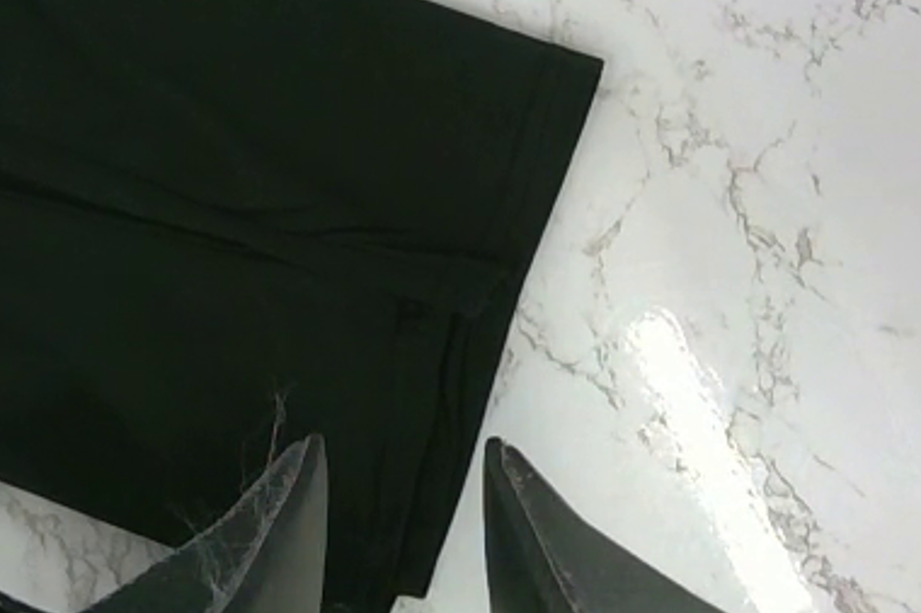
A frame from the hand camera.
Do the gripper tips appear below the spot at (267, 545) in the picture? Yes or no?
no
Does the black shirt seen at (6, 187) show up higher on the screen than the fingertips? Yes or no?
yes
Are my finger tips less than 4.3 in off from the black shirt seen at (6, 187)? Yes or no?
no
